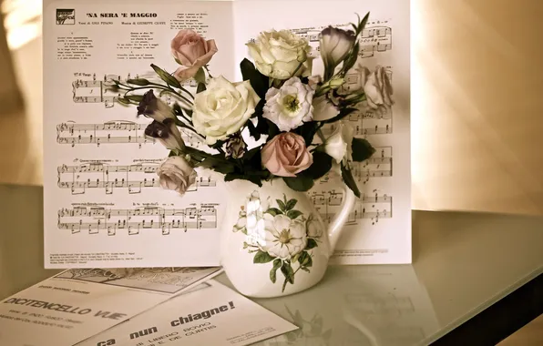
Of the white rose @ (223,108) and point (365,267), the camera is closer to the white rose @ (223,108).
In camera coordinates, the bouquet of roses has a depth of 109 cm.
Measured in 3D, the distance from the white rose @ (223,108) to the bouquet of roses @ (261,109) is 8 cm.
